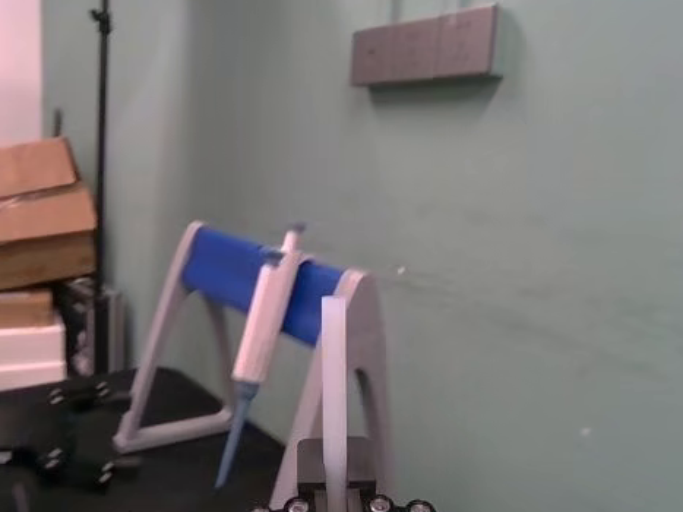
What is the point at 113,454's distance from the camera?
25.92 inches

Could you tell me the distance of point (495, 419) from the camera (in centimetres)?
82.0

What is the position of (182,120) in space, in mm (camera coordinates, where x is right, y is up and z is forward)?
(-408, 346, 1442)

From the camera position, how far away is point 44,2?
2369 mm

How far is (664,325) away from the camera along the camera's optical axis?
657 mm

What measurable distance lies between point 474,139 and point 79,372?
1468 mm

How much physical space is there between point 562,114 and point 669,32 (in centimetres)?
13.6

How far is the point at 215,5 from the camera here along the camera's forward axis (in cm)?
129.6

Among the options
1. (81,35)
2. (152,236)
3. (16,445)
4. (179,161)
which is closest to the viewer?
(16,445)

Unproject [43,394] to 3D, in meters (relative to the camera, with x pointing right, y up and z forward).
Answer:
(-0.427, -0.198, 0.792)

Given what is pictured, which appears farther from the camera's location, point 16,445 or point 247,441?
point 247,441

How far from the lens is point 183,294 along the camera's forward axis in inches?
26.55

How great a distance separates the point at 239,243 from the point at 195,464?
0.27 m

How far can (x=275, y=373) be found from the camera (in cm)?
119.7

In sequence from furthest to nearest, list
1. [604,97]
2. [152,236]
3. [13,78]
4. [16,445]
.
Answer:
1. [13,78]
2. [152,236]
3. [604,97]
4. [16,445]

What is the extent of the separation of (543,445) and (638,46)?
0.50 meters

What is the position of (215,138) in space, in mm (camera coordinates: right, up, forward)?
(-295, 275, 1325)

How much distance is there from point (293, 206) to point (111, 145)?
0.96 metres

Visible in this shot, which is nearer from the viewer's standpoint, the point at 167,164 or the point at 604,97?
the point at 604,97

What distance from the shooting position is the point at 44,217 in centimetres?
173.2

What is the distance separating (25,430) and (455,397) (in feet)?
1.97

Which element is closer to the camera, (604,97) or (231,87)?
(604,97)

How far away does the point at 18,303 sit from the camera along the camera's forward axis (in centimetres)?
167.4
